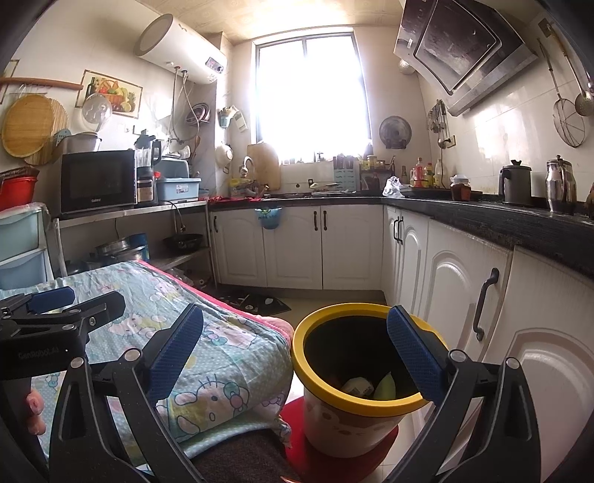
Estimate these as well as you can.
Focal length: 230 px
Query: Find the distance between the spot at x=423, y=284 and the camera. Give it in m. A rough figure will do.
Result: 0.64 meters from the camera.
Query: Can you tell if the cloth at x=229, y=364 is more than 0.099 meters away from the camera?
Result: yes
Query: Guess how far the spot at x=388, y=159 is from the lens. Give it in m. A rough figure will do.
Result: Roughly 1.79 meters from the viewpoint.
Query: The spot at x=446, y=265 is how far from the camera in m? A rough figure will do.
Result: It's roughly 0.46 meters from the lens.
Query: How far is the spot at x=235, y=163 from where the picture was taken in m? A rough figure will do.
Result: That's 2.10 meters.
Query: How far from the camera would you say the spot at x=268, y=393 is in m? A rough figure will do.
Result: Looks like 0.25 meters.
Query: How far back from the lens is the spot at x=392, y=348 in m? A rough figure will do.
Result: Roughly 0.42 meters.
